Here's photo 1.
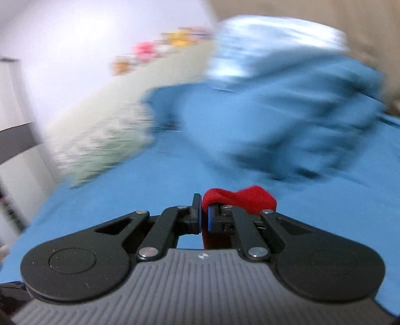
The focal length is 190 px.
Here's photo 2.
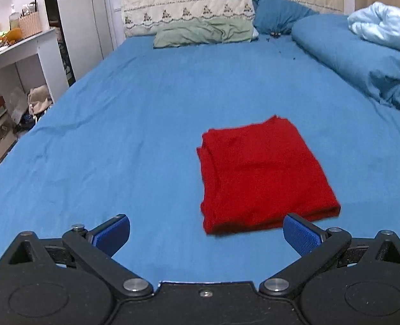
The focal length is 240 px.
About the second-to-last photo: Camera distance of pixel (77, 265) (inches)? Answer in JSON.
{"estimate_in": 1.7}
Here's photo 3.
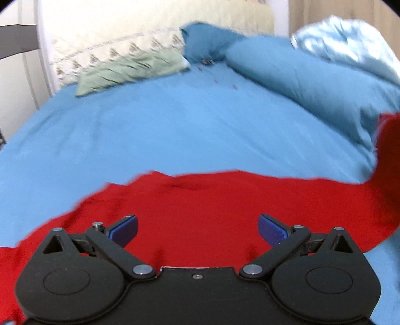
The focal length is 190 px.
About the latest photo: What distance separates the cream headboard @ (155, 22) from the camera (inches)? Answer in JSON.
{"estimate_in": 35.0}
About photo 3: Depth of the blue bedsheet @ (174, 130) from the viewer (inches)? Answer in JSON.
{"estimate_in": 16.9}
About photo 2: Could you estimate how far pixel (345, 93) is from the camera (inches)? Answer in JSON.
{"estimate_in": 25.7}
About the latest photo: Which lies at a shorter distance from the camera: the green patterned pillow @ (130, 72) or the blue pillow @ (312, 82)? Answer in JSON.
{"estimate": "blue pillow"}
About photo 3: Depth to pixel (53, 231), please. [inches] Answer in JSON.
{"estimate_in": 3.0}
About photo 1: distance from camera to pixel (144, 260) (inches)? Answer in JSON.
{"estimate_in": 2.1}
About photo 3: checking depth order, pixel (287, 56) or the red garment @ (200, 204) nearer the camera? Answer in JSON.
{"estimate": "red garment @ (200, 204)"}
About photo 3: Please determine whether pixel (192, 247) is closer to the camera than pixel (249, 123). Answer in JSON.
{"estimate": true}
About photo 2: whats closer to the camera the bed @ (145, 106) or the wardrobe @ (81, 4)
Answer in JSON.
{"estimate": "bed"}
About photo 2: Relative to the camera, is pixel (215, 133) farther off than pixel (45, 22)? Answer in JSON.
{"estimate": false}
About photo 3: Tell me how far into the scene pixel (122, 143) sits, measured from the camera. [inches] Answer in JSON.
{"estimate_in": 15.9}
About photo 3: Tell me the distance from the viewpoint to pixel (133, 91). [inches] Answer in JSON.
{"estimate_in": 27.9}
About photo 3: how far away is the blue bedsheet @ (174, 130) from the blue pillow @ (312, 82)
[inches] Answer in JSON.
{"estimate_in": 15.4}
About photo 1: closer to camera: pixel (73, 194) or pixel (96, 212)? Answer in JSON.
{"estimate": "pixel (96, 212)"}
